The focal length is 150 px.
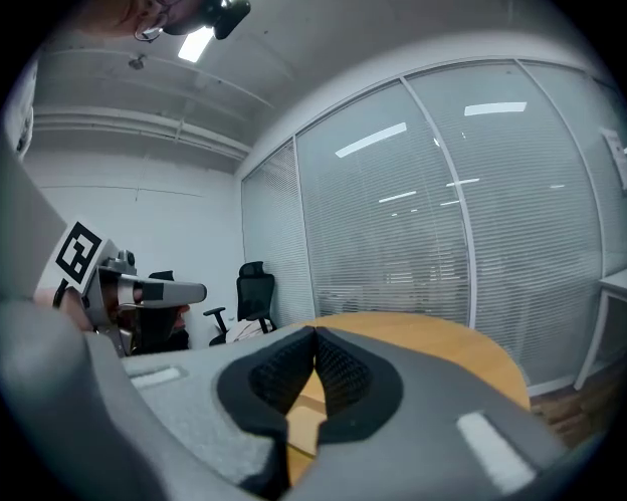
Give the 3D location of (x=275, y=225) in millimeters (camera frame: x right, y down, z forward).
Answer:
(-389, -260, 1535)

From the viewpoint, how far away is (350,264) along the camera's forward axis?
3.436ft

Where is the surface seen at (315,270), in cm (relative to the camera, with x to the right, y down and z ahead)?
(1.2, 16.6, 124.0)

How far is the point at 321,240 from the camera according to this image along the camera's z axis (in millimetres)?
1196

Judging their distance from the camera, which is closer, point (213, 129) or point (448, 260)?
point (448, 260)

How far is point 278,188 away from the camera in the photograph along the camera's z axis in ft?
4.93

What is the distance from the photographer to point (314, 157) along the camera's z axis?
122.7 cm

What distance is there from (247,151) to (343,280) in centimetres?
221.1

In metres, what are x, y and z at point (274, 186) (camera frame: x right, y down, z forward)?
(-0.419, -0.694, 1.546)

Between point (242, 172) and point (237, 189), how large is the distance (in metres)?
0.27

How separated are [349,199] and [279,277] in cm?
100.1

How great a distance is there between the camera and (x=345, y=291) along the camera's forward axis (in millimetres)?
1072

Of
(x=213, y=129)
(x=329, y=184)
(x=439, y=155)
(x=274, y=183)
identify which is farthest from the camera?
(x=213, y=129)

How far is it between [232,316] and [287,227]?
1491 mm

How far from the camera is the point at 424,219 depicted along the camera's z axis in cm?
74.3

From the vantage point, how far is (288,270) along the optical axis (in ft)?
4.70

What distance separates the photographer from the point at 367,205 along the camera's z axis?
3.145ft

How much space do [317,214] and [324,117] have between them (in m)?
0.94

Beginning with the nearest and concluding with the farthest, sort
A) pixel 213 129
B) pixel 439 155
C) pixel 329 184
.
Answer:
pixel 439 155 → pixel 329 184 → pixel 213 129

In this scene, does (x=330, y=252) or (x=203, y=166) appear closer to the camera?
(x=330, y=252)

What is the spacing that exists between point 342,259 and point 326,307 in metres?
0.42

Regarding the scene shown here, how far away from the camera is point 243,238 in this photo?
6.448 ft

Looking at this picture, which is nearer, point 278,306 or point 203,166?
point 278,306
